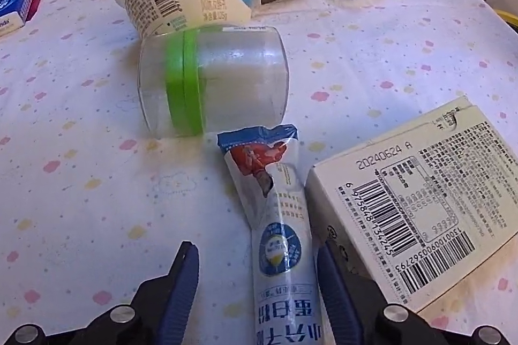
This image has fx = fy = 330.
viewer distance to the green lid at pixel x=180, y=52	15 cm
